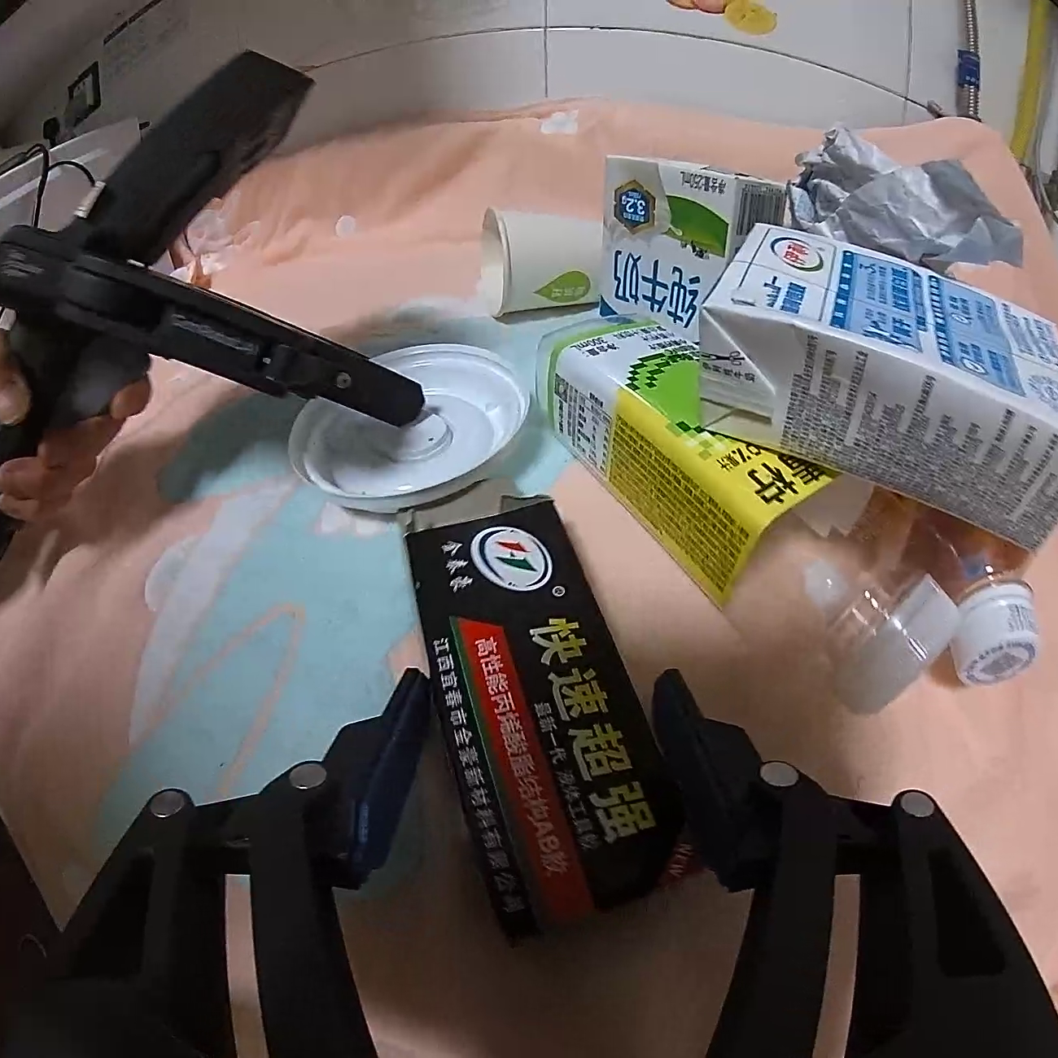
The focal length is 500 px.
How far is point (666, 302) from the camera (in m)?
0.177
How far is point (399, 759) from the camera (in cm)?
8.9
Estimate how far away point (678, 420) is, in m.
0.134
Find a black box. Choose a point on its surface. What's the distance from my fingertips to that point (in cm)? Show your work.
Where the fingertips would meet: at (541, 691), depth ~ 12.9 cm
Black box: at (539, 716), depth ~ 10.6 cm
Forward = object depth - fingertip depth = 10.6 - 12.9 = -2.3 cm
Right of the fingertips ~ -0.1 cm
Down from the fingertips ~ -0.1 cm
Total distance = sqrt(forward**2 + right**2 + down**2) = sqrt((-2.3)**2 + (-0.1)**2 + (-0.1)**2) = 2.3 cm
